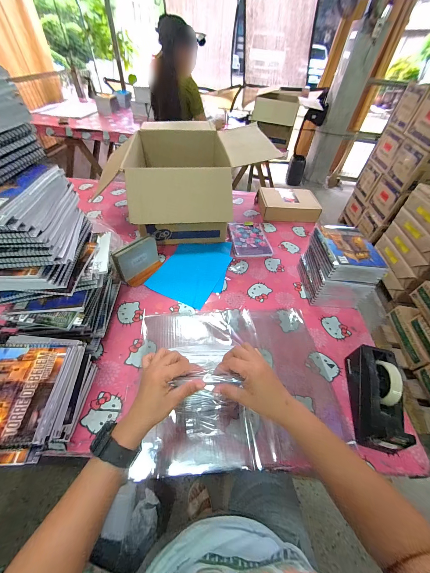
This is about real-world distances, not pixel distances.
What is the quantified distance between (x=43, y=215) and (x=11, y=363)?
0.869 ft

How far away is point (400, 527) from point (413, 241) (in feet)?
6.340

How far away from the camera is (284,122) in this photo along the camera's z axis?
66.69 inches

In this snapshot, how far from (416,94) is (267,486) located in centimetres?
265.6

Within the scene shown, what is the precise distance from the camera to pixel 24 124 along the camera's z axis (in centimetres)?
33.2

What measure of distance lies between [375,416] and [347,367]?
0.132 meters

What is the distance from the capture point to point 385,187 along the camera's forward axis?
1968mm

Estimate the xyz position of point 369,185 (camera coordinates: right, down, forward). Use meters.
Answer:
(1.531, -1.004, 2.168)

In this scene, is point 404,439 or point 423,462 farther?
point 423,462

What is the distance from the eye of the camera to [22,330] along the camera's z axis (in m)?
0.509

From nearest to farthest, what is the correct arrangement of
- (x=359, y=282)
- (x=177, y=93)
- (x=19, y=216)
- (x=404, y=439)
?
1. (x=19, y=216)
2. (x=404, y=439)
3. (x=359, y=282)
4. (x=177, y=93)

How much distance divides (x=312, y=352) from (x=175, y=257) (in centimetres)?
57.4

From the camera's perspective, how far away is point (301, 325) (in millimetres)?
665

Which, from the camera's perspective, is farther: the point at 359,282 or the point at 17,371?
the point at 359,282

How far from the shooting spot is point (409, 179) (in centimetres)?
169.8

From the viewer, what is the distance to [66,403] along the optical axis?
396 millimetres

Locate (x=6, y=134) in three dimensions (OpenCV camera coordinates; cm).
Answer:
(-30.2, -21.9, 31.6)

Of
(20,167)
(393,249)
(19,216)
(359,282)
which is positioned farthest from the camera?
(393,249)

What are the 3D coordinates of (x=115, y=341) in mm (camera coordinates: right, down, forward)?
(-280, 153, 611)

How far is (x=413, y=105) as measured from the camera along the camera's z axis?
1.675 metres

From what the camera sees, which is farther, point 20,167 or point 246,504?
point 246,504

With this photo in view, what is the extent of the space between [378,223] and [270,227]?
5.345ft

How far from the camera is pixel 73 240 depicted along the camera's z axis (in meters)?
0.434
